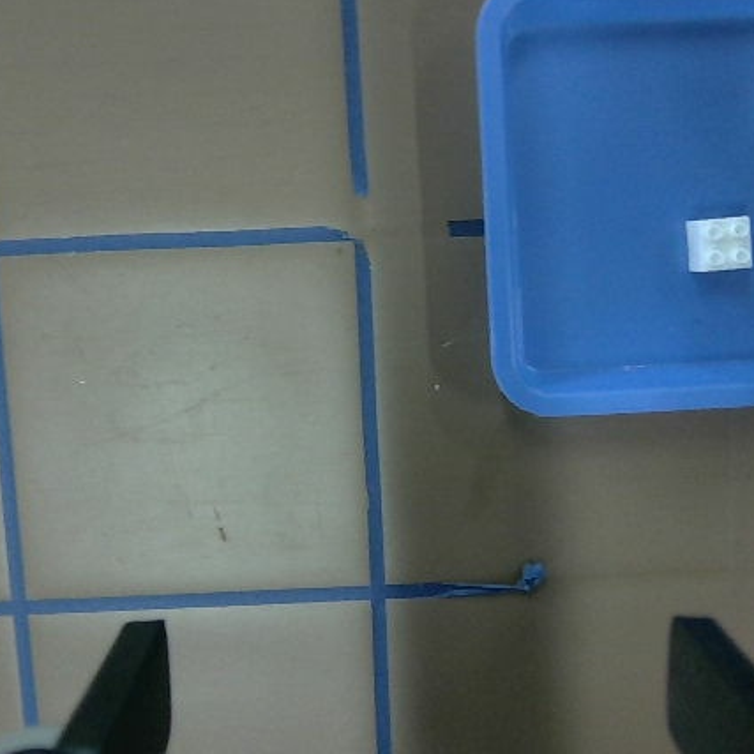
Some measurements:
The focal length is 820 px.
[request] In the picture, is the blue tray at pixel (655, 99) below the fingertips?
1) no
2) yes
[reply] 1)
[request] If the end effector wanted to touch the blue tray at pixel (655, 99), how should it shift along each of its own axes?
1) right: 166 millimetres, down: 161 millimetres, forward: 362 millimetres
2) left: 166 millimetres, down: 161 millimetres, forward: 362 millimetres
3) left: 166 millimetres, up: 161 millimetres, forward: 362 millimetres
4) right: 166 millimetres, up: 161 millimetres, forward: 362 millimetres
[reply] 4)
